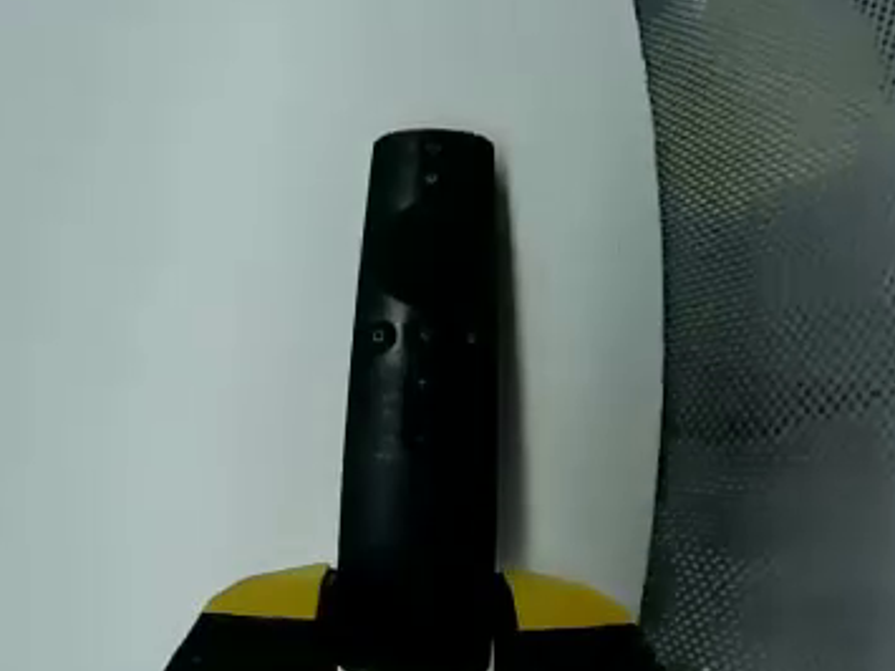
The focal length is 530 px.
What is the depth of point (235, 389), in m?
0.15
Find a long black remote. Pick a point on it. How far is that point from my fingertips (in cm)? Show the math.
Where the fingertips would meet: at (409, 508), depth: about 12.4 cm
Long black remote: at (412, 583), depth: about 10.4 cm
Ahead = object depth - fingertip depth = 10.4 - 12.4 = -2.0 cm
Right of the fingertips: about 0.1 cm
Down from the fingertips: about 1.0 cm
Total distance = sqrt(ahead^2 + right^2 + down^2) = sqrt((-2.0)^2 + 0.1^2 + 1.0^2) = 2.2 cm
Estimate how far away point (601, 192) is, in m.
0.17
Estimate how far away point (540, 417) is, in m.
0.15
